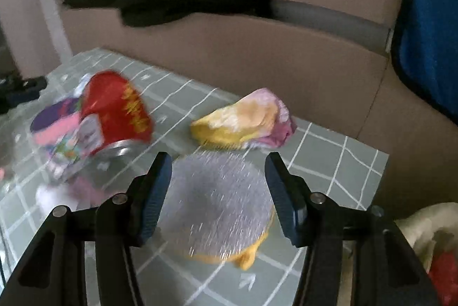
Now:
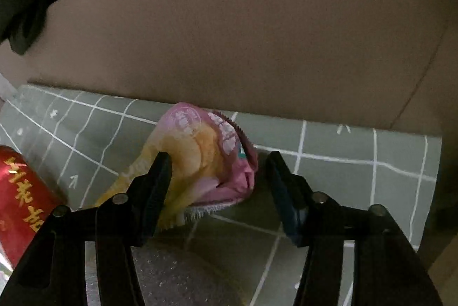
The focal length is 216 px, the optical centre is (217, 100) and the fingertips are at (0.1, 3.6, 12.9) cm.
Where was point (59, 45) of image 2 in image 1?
[181, 34]
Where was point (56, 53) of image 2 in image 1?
[168, 38]
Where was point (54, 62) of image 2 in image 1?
[156, 42]
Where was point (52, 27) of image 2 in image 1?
[186, 23]
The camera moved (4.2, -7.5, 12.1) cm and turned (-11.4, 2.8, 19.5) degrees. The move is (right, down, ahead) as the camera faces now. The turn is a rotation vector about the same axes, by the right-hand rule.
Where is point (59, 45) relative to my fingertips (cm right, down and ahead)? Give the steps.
Same point in image 1: (181, 34)
Lens distortion: too large to triangulate
Estimated depth ≈ 15.5 cm
Right of the camera ≈ -14.7 cm
Down from the camera ≈ -5.1 cm
Offset = (right, down, depth) - fingertips = (-14.7, -5.1, 15.5) - (0.1, 3.6, 12.9) = (-14.8, -8.7, 2.6) cm
Between the fingers? no
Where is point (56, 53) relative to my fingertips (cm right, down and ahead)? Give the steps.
Same point in image 1: (168, 38)
Lens distortion: too large to triangulate
Estimated depth ≈ 17.1 cm
Right of the camera ≈ -16.5 cm
Down from the camera ≈ -4.8 cm
Offset = (right, down, depth) - fingertips = (-16.5, -4.8, 17.1) - (0.1, 3.6, 12.9) = (-16.6, -8.4, 4.2) cm
Between the fingers? no
